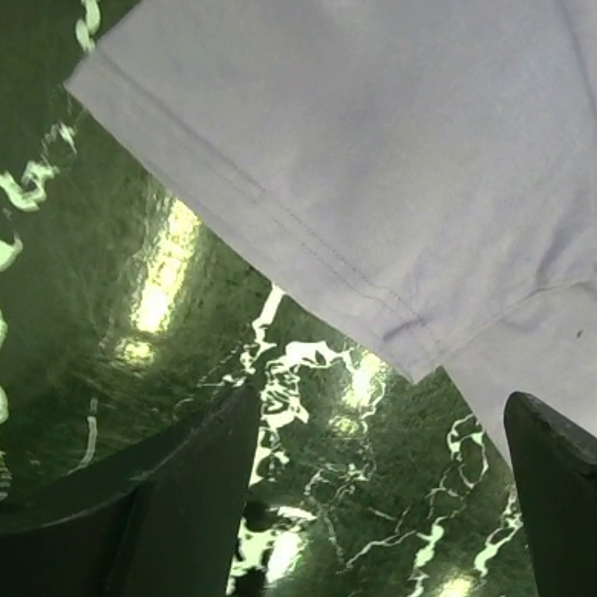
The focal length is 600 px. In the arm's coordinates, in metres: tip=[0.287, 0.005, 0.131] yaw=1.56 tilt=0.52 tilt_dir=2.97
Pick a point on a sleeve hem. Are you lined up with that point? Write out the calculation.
Sleeve hem: at (358, 285)
Where the gripper would land: (360, 280)
Error right in the image ≈ -0.001 m
Error up in the image ≈ -0.003 m
Image right, in the arm's axes = (cos(yaw), sin(yaw)) = (cos(1.56), sin(1.56)) = (0.011, 1.000)
Image up, in the arm's axes = (-sin(yaw), cos(yaw)) = (-1.000, 0.011)
Move = error right × image right + error up × image up = -0.001 × (0.011, 1.000) + (-0.003) × (-1.000, 0.011) = (0.003, -0.001) m
Target = tip + move = (0.287, 0.005) + (0.003, -0.001) = (0.290, 0.004) m
Distance to move = √(0.003² + (-0.001)²) = 0.003 m
Lined up (within 0.02 m)? 0.003 < 0.02, so yes
